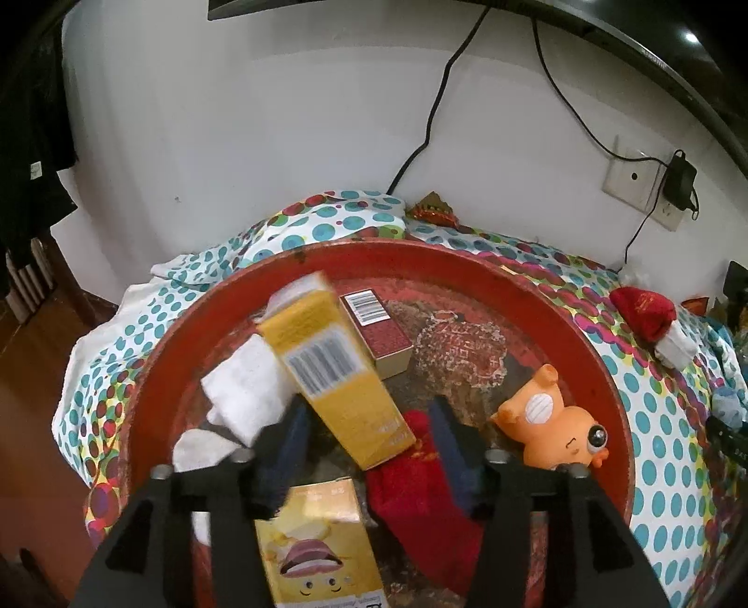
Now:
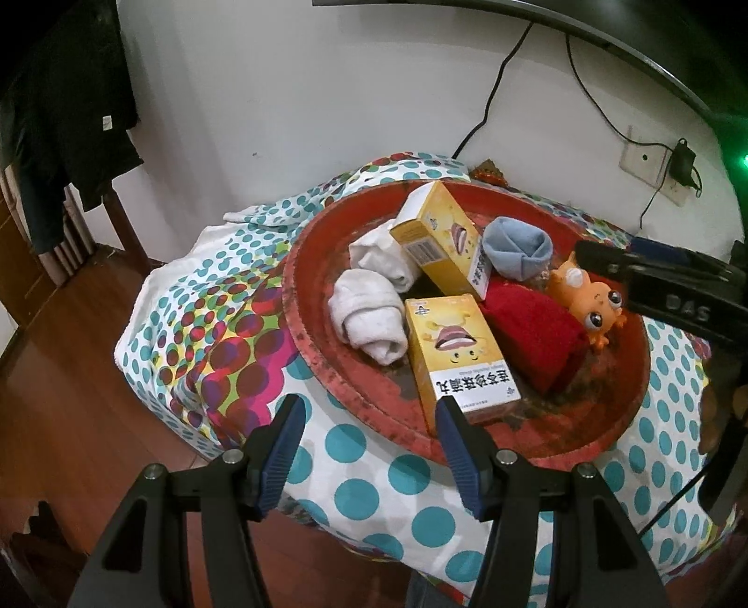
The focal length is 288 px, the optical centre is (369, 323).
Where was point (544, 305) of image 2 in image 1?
[463, 513]
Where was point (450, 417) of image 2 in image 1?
on the gripper
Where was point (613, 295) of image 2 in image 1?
[595, 434]
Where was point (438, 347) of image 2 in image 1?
[285, 573]
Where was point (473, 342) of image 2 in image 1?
[337, 565]
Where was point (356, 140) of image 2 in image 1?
[274, 179]
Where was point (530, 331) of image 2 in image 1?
[433, 551]
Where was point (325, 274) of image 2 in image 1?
[187, 408]
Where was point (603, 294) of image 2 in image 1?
[581, 437]
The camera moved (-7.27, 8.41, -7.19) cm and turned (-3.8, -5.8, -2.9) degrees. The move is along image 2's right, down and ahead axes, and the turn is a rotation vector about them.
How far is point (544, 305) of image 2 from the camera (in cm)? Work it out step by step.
In image 1: (463, 513)
Lens distortion: too large to triangulate
Depth ≈ 16.5 cm
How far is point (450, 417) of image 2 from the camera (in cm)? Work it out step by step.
In image 1: it moves with the camera, so can't triangulate
Depth ≈ 9.8 cm
